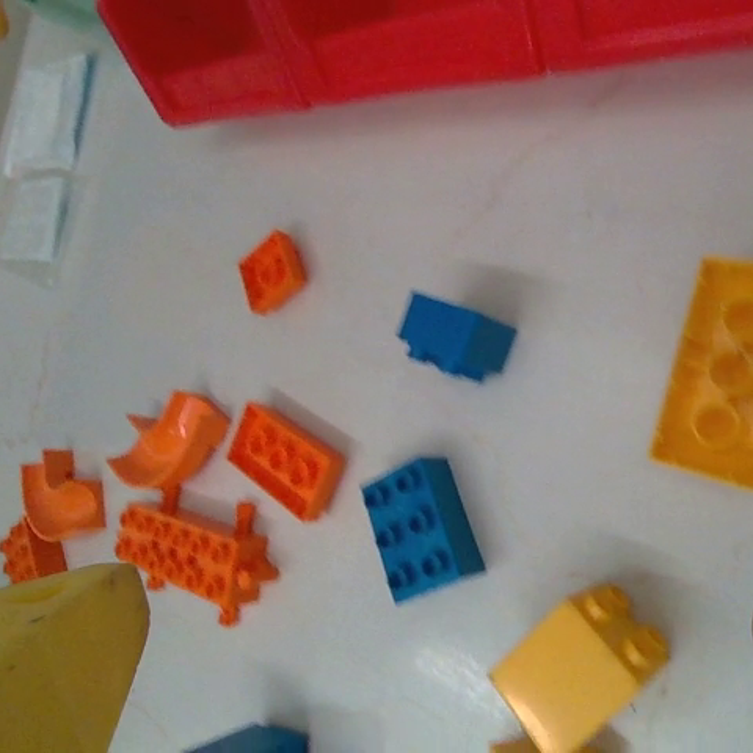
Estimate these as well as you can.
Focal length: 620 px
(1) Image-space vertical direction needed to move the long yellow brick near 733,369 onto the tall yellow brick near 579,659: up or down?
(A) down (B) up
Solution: (A) down
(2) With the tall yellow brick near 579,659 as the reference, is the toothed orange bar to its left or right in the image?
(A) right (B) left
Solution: (B) left
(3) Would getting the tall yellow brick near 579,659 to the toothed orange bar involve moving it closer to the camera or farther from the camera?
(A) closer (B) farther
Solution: (B) farther
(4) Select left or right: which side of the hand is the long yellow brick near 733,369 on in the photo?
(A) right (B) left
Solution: (A) right
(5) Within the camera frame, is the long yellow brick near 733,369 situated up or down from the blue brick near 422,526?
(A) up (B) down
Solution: (A) up
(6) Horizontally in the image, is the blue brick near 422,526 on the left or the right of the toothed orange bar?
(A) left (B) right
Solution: (B) right
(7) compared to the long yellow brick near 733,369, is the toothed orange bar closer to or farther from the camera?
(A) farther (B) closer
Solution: (A) farther
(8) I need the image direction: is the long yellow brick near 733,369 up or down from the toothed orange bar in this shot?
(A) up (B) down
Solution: (A) up
